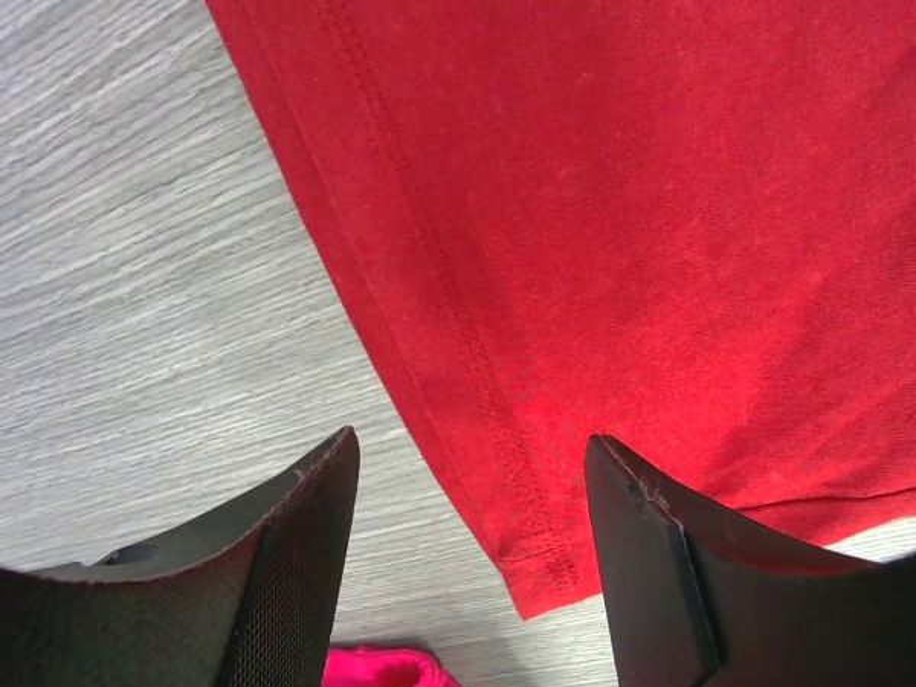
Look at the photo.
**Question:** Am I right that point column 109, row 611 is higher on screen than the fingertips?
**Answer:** No.

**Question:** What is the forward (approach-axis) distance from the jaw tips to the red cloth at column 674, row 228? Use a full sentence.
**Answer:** The axial distance from the jaws to the red cloth at column 674, row 228 is 5.2cm.

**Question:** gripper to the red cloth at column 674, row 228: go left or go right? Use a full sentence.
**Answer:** To reach the red cloth at column 674, row 228, the hand has to go right.

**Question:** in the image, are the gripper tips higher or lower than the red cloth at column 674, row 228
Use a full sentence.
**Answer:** In the image, the gripper tips appear lower than the red cloth at column 674, row 228.

